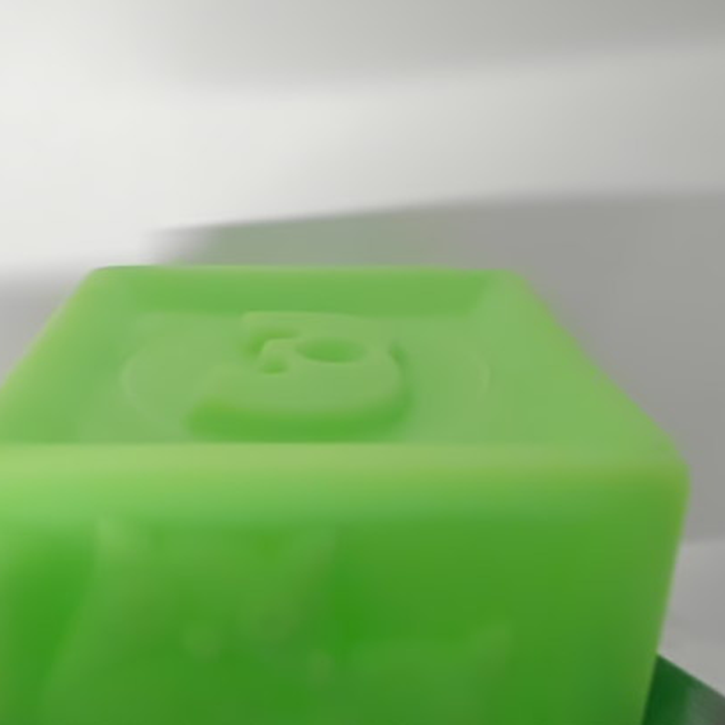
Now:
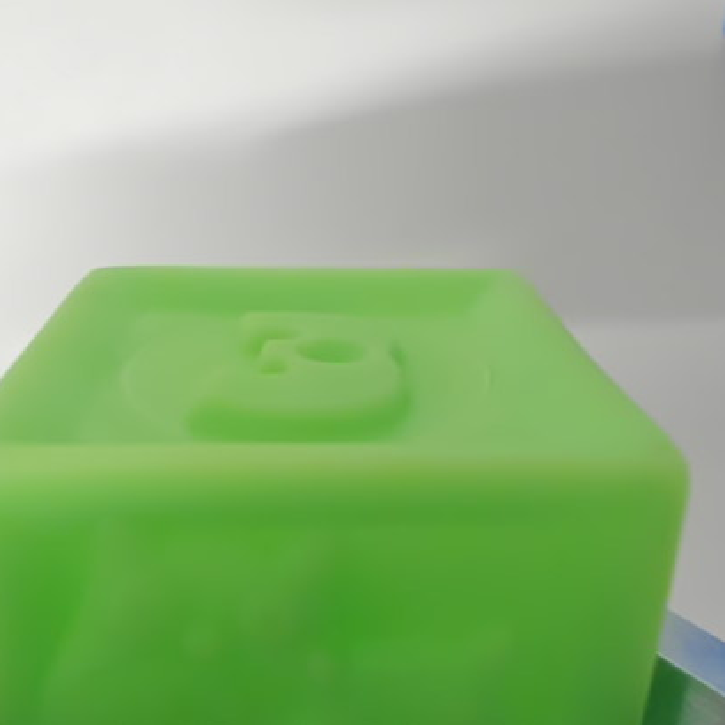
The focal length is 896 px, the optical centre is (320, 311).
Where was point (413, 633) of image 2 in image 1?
moved
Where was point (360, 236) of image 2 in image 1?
out of view
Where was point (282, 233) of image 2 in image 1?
[667, 137]
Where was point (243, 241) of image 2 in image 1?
[599, 145]
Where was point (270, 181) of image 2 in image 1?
[668, 46]
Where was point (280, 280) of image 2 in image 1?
moved
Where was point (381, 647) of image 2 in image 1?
moved
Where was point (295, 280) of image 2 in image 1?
moved
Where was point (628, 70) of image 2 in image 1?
out of view
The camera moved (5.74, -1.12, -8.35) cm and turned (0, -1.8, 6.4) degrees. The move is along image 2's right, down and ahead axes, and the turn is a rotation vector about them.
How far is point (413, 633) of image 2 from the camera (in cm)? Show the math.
Same point in image 1: it moved, so can't triangulate
Estimated depth ≈ 7.8 cm
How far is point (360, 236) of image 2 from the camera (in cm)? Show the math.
Same point in image 1: out of view, so can't triangulate
Estimated depth ≈ 20.6 cm
